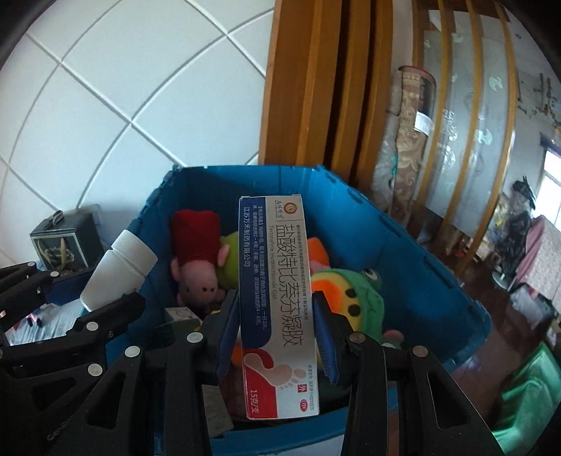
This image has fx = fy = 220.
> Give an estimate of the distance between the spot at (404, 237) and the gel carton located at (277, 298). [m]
Around 0.252 meters
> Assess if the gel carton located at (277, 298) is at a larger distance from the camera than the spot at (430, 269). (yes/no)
No
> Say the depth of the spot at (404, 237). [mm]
Around 276 millimeters
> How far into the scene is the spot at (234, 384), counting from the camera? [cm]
Around 22.6 centimeters
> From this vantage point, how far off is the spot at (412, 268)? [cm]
Around 25.8 centimeters
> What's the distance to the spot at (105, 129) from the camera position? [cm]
Around 44.7 centimeters
